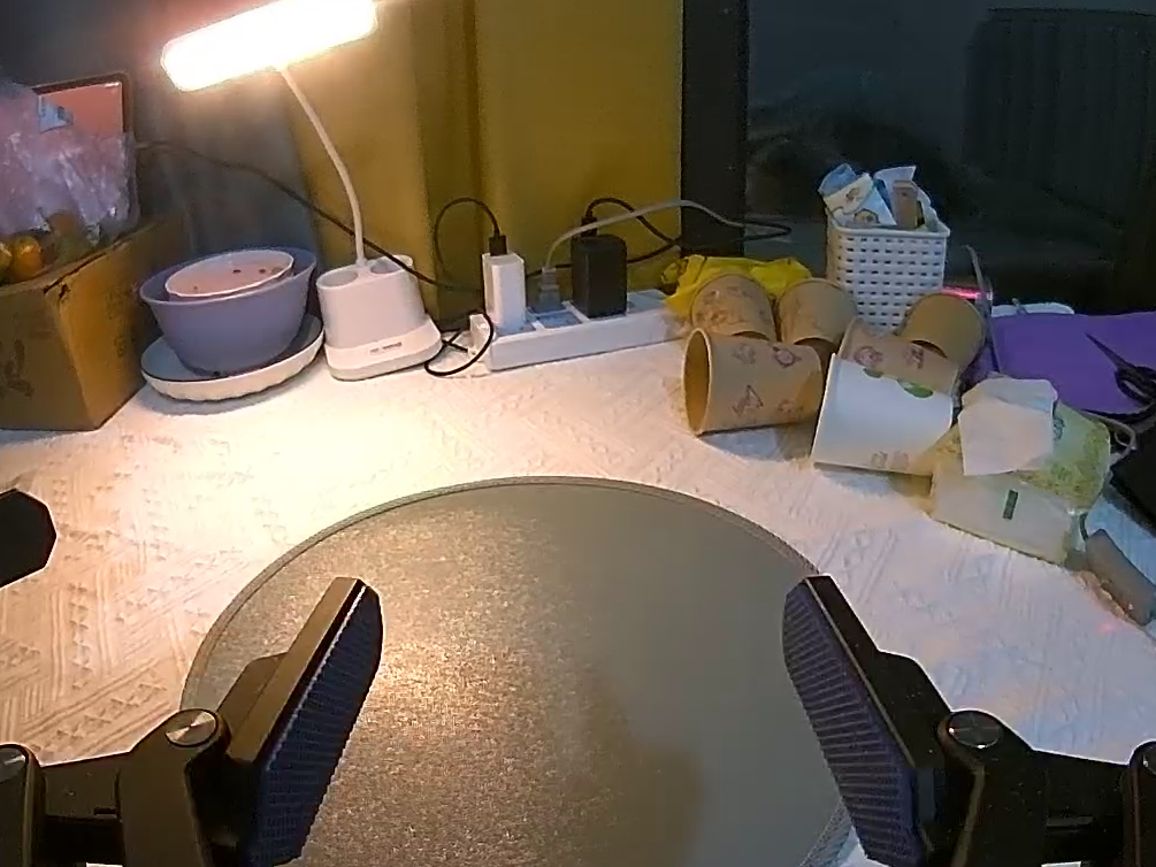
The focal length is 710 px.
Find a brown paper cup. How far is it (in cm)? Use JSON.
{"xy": [735, 380], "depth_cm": 44.8}
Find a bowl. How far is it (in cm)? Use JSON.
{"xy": [243, 328], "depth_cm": 53.5}
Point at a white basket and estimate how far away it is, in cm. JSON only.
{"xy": [888, 270], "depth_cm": 54.3}
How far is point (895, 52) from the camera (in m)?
0.645
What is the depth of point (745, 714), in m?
0.269
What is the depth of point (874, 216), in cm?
55.1
